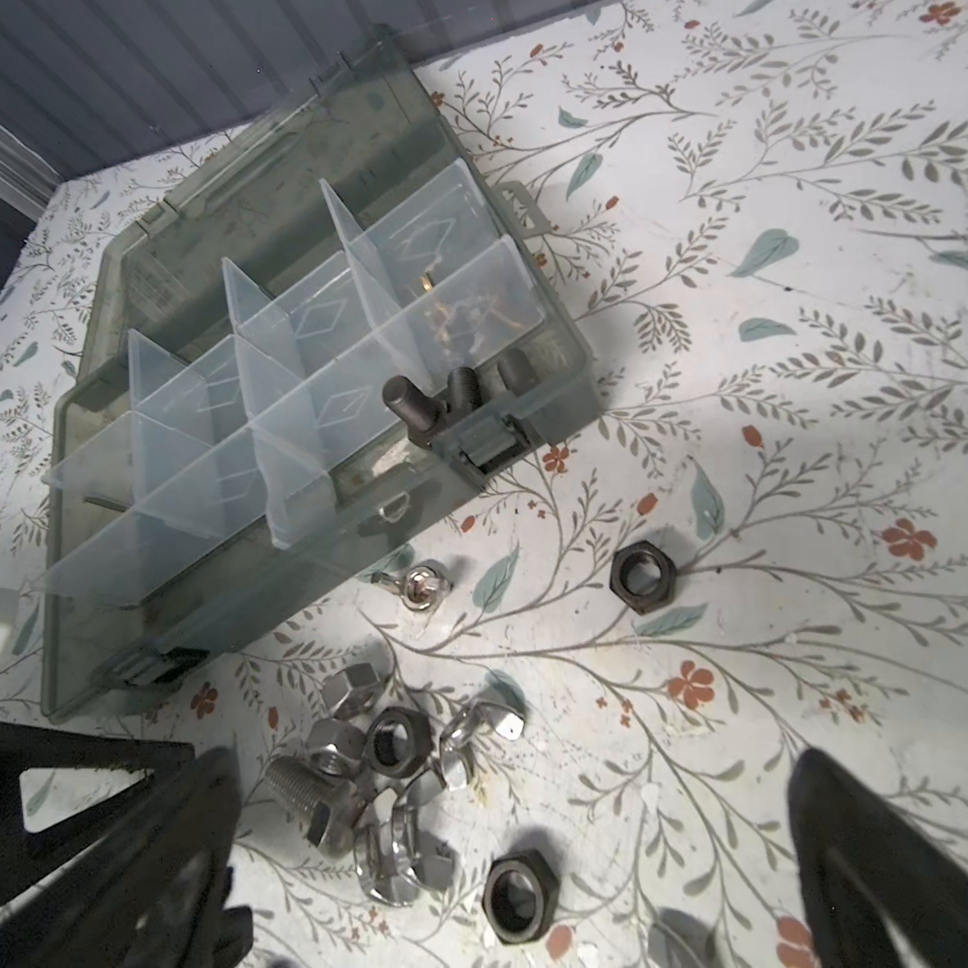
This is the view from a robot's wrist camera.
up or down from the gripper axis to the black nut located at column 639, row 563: Down
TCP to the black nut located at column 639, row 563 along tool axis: 12 cm
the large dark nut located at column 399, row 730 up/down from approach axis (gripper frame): 12 cm down
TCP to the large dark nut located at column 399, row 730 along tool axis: 11 cm
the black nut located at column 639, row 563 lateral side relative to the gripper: Right
